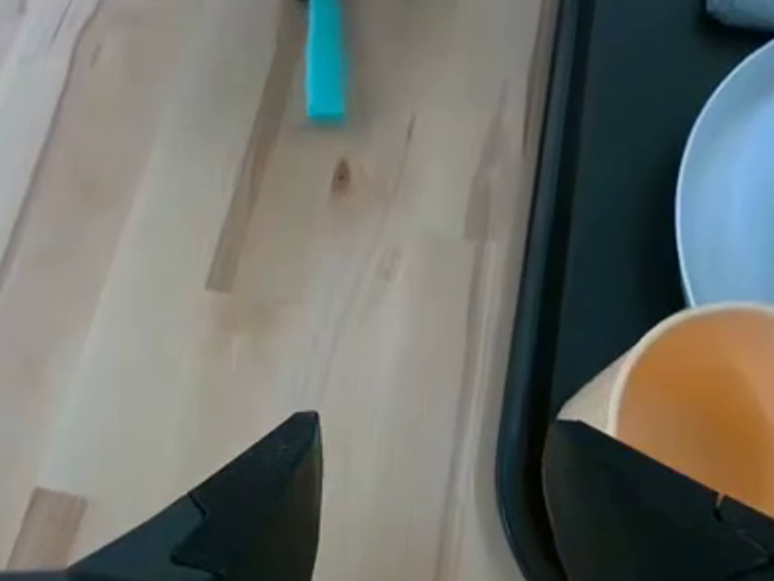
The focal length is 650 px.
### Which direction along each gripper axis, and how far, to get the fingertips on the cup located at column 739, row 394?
0.118 m right; 0.044 m down; 0.109 m forward.

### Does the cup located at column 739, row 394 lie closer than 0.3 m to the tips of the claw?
Yes.

